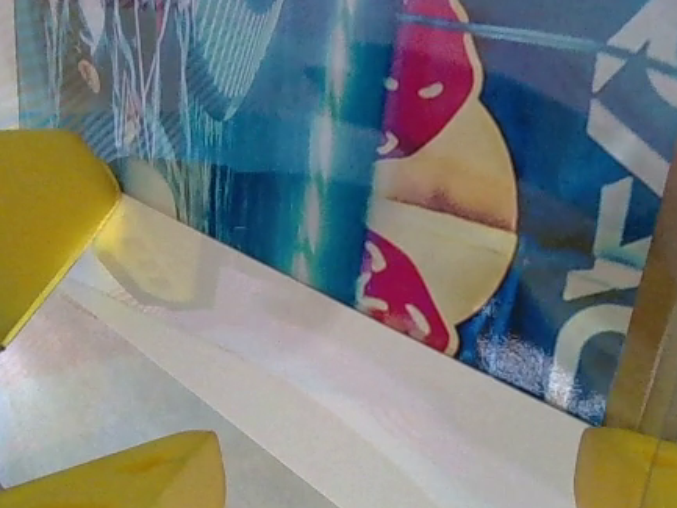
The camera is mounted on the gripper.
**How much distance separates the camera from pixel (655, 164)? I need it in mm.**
86 millimetres

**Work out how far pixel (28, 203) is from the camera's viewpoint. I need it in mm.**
96 millimetres

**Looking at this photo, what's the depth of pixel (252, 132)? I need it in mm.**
150 millimetres

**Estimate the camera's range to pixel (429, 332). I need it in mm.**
122 millimetres

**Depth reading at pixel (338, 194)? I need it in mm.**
133 millimetres

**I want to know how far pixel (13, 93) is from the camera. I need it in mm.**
257 millimetres

